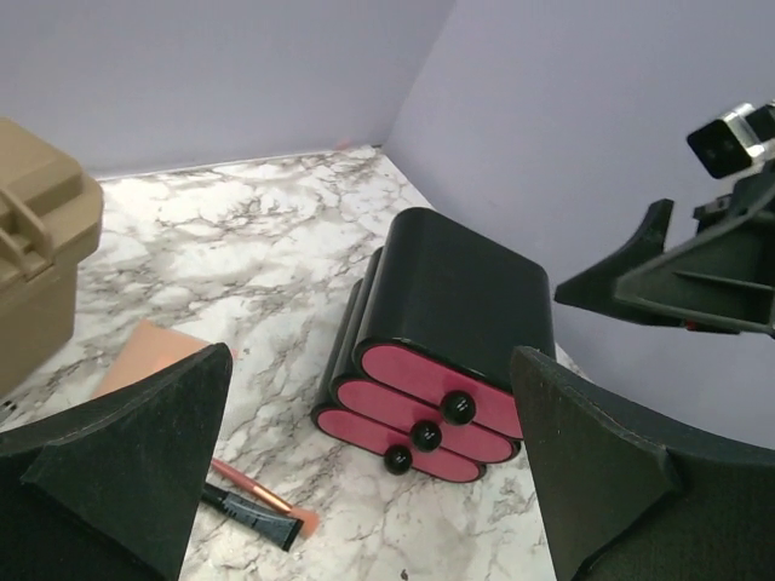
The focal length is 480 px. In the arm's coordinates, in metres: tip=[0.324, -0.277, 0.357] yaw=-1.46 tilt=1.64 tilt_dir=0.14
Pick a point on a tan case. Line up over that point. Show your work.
Tan case: pixel (50, 200)
Spot straight below the gripper: below the image
Gap right in the image ≈ -0.168 m
Gap up in the image ≈ 0.163 m
Image right, in the arm's axes = (cos(yaw), sin(yaw)) = (cos(-1.46), sin(-1.46)) = (0.111, -0.994)
Image up, in the arm's axes = (-sin(yaw), cos(yaw)) = (0.994, 0.111)
Move = gap right × image right + gap up × image up = -0.168 × (0.111, -0.994) + 0.163 × (0.994, 0.111) = (0.143, 0.185) m
New position = tip + move = (0.324, -0.277) + (0.143, 0.185) = (0.467, -0.092) m
Length of the move = √(0.143² + 0.185²) = 0.234 m
Already lined up (within 0.02 m)? 0.234 ≥ 0.02, so no
